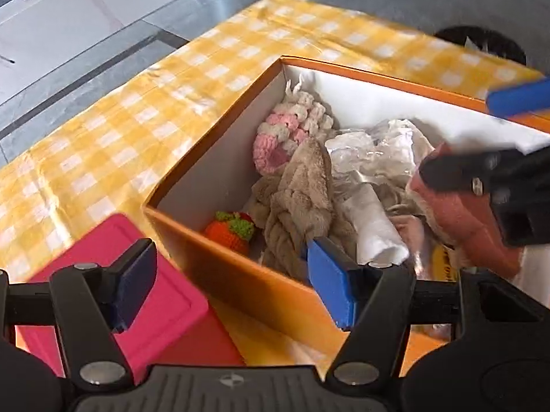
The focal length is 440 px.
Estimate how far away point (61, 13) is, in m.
1.536
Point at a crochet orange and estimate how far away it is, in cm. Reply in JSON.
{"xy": [229, 230], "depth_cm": 34.2}
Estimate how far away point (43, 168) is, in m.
0.521
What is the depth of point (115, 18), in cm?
168.7
